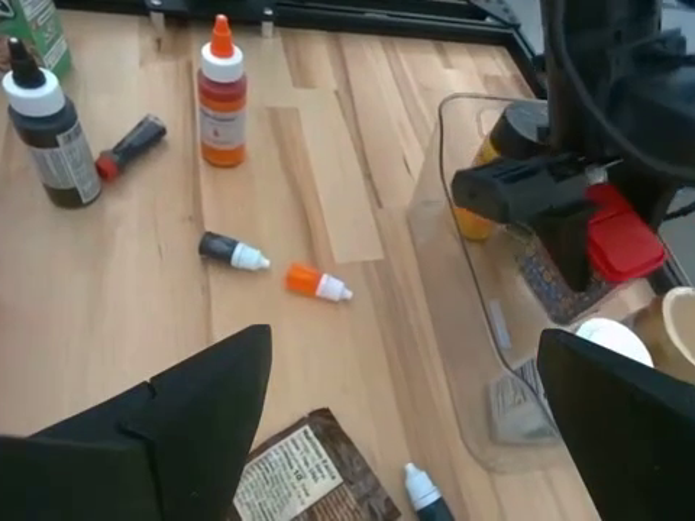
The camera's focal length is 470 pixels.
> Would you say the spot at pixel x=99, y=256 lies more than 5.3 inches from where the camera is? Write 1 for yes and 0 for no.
1
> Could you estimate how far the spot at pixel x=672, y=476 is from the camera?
2.5 inches
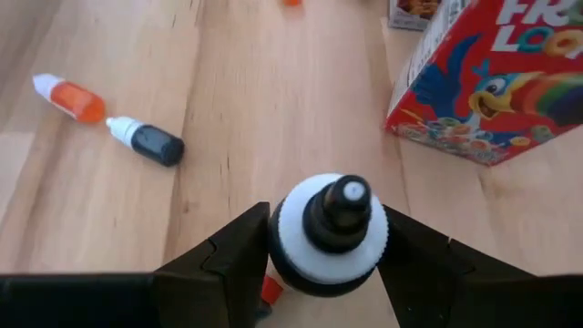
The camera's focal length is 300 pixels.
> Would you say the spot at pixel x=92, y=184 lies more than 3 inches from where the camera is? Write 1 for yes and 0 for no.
1
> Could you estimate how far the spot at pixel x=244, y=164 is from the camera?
6.9 inches
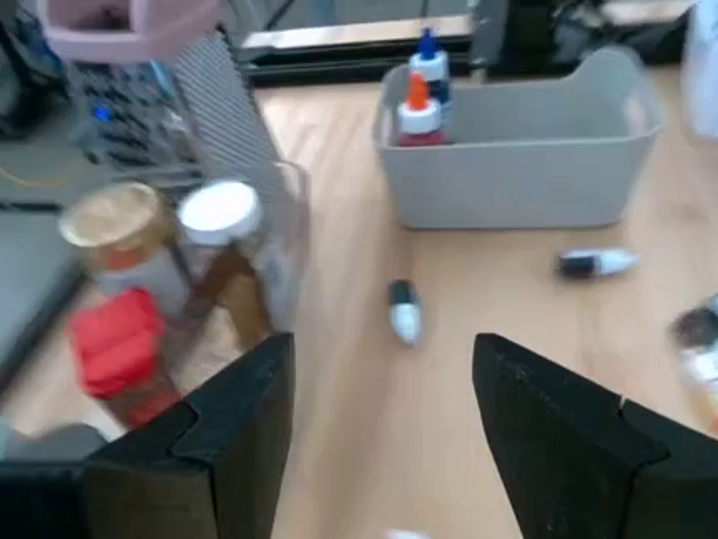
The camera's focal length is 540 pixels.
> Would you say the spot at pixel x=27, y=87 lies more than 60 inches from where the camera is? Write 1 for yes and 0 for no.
1
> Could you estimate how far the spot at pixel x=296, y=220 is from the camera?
18.0 inches
